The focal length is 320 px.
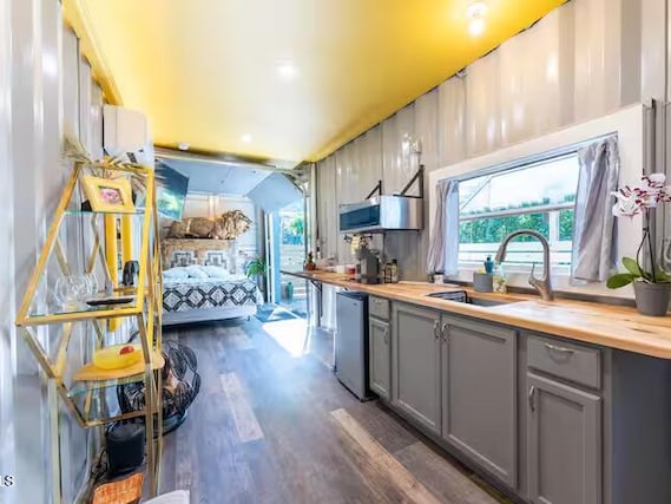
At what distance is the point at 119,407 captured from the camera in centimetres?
227

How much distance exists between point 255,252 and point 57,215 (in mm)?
6983

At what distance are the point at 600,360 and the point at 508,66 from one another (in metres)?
1.93

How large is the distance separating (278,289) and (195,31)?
6170mm

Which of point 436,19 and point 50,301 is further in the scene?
point 436,19

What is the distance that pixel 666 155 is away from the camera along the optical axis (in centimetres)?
140

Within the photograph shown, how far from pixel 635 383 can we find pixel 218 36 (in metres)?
2.88

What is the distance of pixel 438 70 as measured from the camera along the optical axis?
8.13 ft

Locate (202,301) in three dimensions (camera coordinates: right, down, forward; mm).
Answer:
(-2109, 790, 5160)

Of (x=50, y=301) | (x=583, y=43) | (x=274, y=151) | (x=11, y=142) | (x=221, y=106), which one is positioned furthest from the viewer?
(x=274, y=151)

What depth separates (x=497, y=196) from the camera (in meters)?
2.38

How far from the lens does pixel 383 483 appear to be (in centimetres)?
170

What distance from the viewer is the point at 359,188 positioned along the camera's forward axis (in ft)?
13.2

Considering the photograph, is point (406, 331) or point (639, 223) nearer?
point (639, 223)

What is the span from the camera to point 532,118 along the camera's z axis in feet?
6.49

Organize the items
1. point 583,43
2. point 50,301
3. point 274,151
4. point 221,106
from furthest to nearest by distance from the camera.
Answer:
point 274,151, point 221,106, point 583,43, point 50,301

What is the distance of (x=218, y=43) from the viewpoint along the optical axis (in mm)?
2196

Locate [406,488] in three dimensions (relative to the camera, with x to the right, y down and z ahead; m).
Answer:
(0.38, 1.24, 1.65)

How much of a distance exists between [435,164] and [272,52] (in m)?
1.57

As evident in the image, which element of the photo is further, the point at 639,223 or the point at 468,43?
the point at 468,43

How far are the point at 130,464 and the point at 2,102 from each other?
189cm

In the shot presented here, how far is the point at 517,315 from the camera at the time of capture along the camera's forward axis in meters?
1.41

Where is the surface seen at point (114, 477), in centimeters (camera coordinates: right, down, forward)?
(-124, 127, 185)
